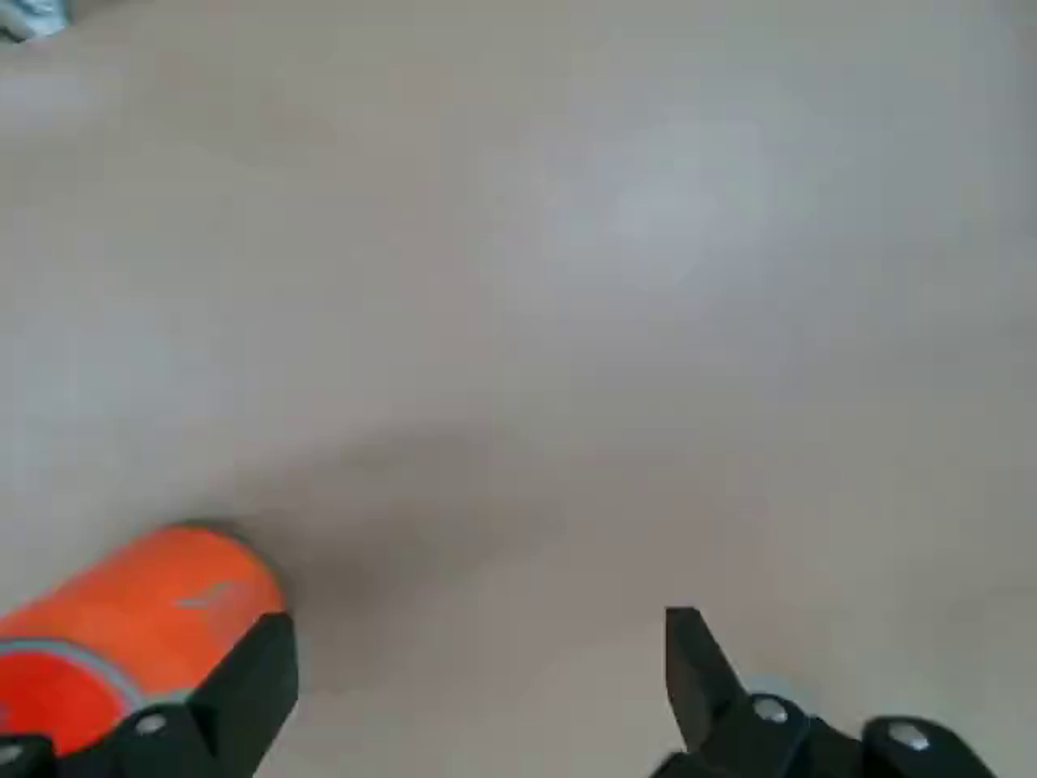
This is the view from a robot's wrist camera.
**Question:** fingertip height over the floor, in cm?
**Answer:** 43.6 cm

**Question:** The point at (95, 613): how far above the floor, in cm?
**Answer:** 15.8 cm

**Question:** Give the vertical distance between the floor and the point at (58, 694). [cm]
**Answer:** 21.0 cm

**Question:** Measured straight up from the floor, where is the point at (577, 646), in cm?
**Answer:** 0.0 cm

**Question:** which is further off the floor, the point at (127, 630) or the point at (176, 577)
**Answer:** the point at (127, 630)

